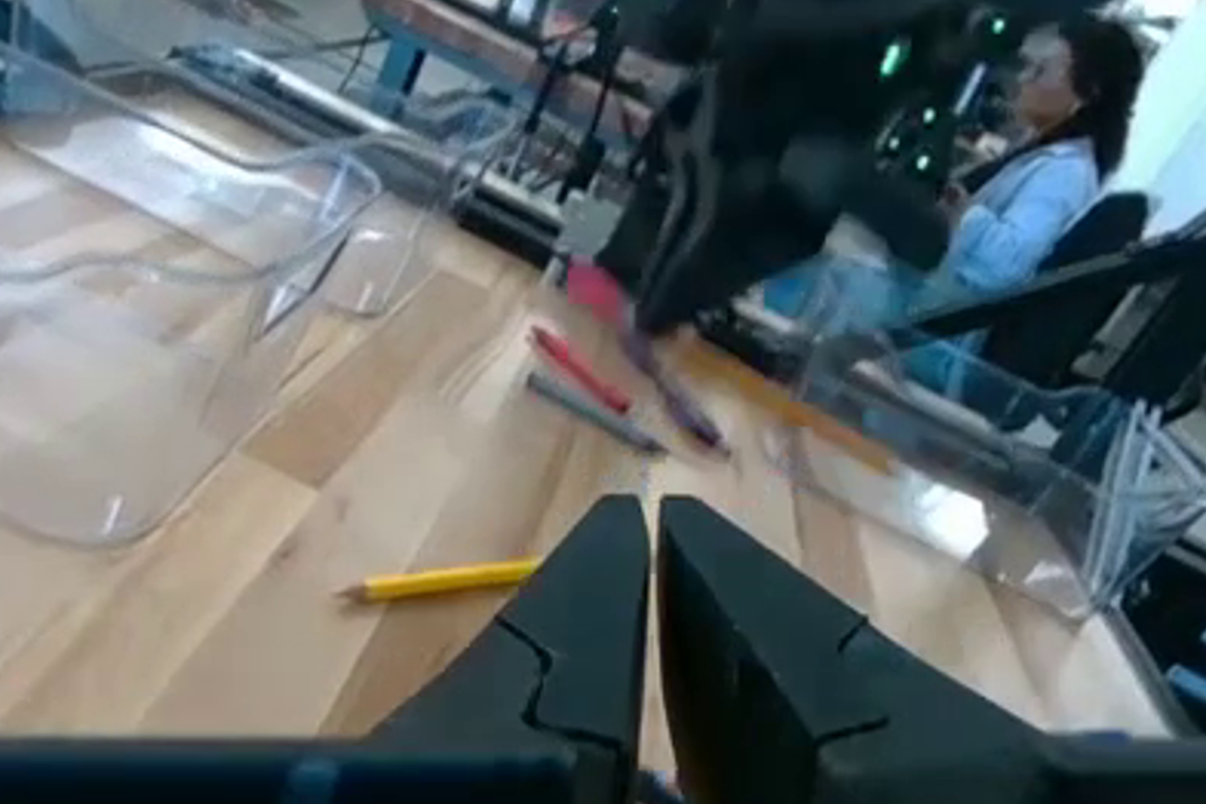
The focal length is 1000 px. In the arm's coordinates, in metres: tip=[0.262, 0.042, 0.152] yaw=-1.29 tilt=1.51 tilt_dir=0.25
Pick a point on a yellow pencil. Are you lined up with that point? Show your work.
Yellow pencil: at (415, 584)
Spot straight below the gripper: below the picture
Error right in the picture ≈ 0.001 m
Error up in the picture ≈ 0.203 m
Picture right, in the arm's axes = (cos(yaw), sin(yaw)) = (cos(-1.29), sin(-1.29)) = (0.277, -0.961)
Picture up, in the arm's axes = (-sin(yaw), cos(yaw)) = (0.961, 0.277)
Move = error right × picture right + error up × picture up = 0.001 × (0.277, -0.961) + 0.203 × (0.961, 0.277) = (0.195, 0.055) m
Target = tip + move = (0.262, 0.042) + (0.195, 0.055) = (0.457, 0.097) m
Length of the move = √(0.195² + 0.055²) = 0.203 m
Lined up (within 0.02 m)? 0.203 ≥ 0.02, so no
